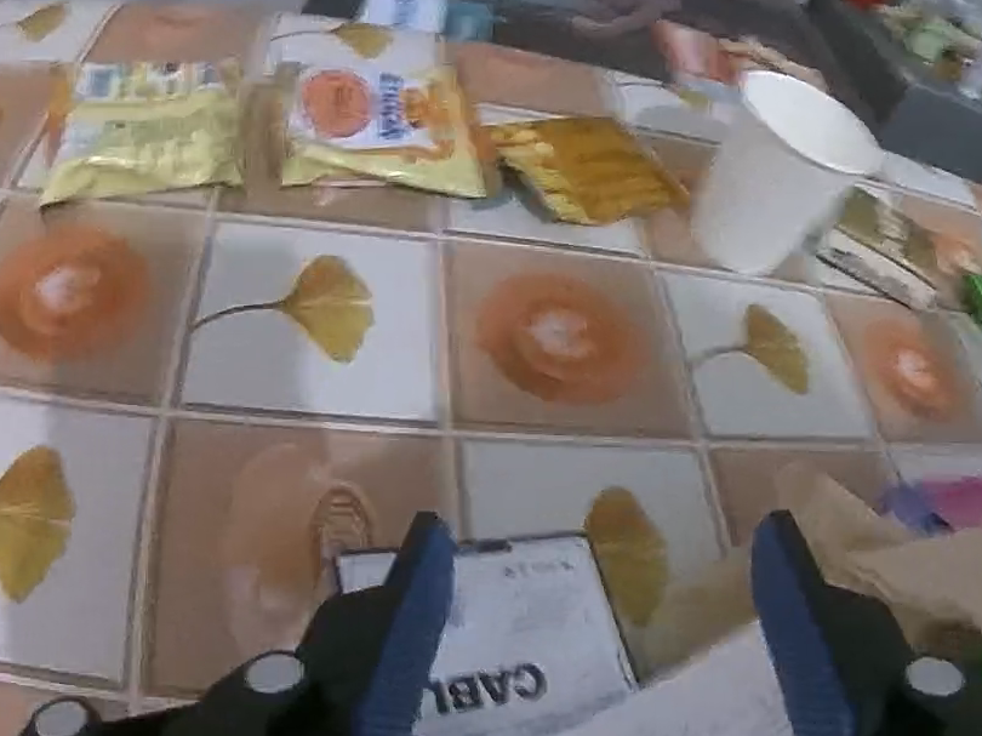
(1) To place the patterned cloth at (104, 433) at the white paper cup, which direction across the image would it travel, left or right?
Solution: right
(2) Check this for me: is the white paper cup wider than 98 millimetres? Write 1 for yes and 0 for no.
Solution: 0
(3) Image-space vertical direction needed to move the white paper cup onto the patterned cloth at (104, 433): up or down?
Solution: down
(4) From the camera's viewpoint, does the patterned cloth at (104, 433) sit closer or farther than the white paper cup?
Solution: closer
